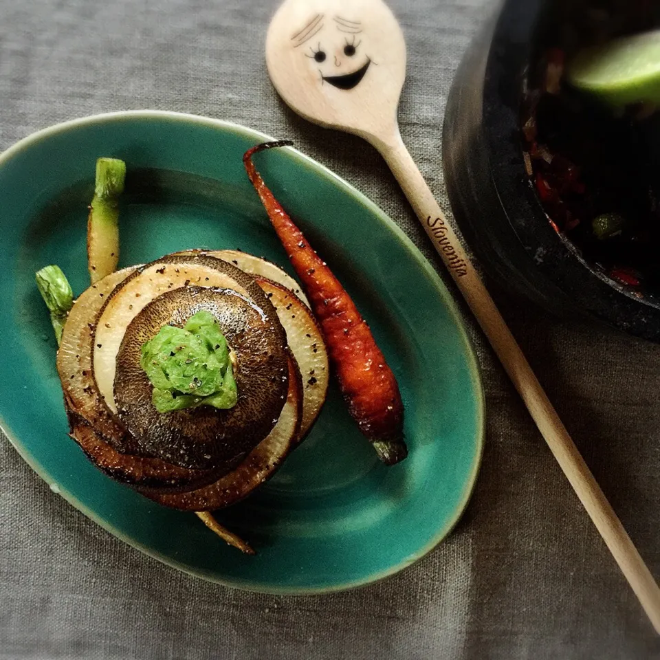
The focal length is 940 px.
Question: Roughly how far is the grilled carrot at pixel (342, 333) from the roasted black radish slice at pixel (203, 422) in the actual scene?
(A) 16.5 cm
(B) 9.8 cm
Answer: B

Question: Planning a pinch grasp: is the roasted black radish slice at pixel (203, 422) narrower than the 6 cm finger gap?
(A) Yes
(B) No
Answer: B

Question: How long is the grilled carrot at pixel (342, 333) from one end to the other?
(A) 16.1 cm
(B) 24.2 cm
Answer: A

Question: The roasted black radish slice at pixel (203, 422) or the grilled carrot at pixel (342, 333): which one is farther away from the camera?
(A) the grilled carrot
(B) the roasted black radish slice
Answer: A

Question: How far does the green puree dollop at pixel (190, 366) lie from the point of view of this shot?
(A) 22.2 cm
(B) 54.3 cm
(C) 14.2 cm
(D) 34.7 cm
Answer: D

